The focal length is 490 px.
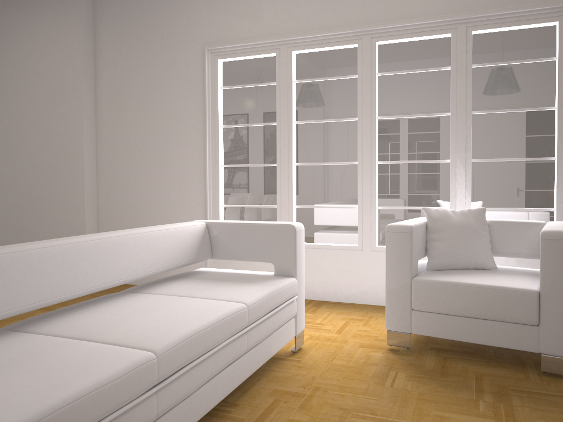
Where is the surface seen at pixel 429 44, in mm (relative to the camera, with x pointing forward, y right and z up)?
(4237, 1288, 1362)

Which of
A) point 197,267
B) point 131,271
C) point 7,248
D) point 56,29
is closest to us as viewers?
point 7,248

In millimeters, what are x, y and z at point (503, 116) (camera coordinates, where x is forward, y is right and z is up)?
(4040, 1843, 701)

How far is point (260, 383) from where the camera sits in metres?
2.71

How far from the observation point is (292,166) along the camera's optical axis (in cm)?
469

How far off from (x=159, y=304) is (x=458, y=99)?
3045 mm

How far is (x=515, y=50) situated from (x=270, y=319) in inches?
119

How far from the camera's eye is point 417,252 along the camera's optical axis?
326cm

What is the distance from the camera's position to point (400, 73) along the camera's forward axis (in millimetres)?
4334

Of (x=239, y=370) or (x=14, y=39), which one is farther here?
(x=14, y=39)

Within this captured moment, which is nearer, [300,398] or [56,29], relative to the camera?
[300,398]

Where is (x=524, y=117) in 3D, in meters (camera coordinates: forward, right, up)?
(3.98, 1.99, 0.68)

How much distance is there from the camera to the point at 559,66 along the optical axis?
3.84 metres

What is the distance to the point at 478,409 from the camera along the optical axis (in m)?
2.38

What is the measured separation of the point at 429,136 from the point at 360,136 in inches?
23.8

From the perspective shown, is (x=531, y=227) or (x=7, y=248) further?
(x=531, y=227)

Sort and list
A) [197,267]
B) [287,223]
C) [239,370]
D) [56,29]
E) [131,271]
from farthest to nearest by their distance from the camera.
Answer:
[56,29]
[197,267]
[287,223]
[131,271]
[239,370]

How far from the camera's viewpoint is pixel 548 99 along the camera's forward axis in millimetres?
3917

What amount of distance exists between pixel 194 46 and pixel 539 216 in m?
3.62

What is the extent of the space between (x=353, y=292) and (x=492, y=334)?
1704 mm

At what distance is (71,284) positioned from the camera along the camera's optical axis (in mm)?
2168

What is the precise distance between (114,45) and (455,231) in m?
4.14

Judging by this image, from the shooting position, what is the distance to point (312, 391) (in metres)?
2.60
